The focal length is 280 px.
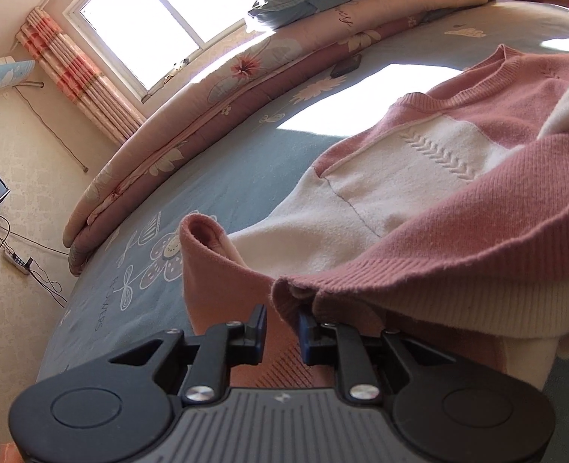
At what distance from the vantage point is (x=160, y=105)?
6.842 feet

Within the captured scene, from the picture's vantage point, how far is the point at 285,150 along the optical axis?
1.451 ft

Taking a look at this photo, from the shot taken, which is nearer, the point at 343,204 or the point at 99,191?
the point at 343,204

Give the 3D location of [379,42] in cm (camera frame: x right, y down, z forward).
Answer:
(29.3, -58.8, 68.4)

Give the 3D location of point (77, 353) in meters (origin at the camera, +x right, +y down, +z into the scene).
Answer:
(-0.433, 0.247, 0.423)

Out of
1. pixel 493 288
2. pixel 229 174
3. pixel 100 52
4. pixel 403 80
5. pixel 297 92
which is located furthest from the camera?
pixel 100 52

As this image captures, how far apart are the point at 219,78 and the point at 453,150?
2.316ft

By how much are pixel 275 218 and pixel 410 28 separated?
84.9 cm

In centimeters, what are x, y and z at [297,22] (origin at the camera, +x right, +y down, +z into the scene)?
(4.0, -61.3, 65.2)

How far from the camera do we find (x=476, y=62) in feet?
1.03

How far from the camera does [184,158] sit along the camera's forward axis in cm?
84.0

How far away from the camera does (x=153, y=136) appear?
80.7 cm

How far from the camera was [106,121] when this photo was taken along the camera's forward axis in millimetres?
1927

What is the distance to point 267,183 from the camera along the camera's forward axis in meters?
0.40

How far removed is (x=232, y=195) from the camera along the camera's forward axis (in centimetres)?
43.5

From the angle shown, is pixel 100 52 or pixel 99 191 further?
pixel 100 52

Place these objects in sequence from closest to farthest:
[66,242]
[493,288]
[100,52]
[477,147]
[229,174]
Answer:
[493,288], [477,147], [229,174], [66,242], [100,52]

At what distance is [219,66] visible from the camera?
2.362ft

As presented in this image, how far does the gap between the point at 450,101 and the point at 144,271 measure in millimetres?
538

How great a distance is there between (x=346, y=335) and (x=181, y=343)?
0.184 ft

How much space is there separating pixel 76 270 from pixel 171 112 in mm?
818

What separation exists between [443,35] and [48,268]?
2067mm
